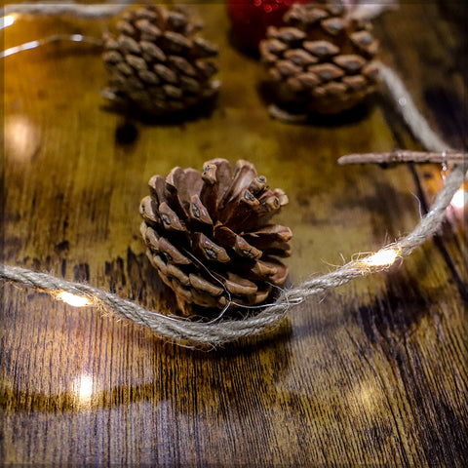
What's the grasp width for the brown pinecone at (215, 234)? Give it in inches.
~2.0 inches.
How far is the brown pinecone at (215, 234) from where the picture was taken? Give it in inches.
~9.4 inches.
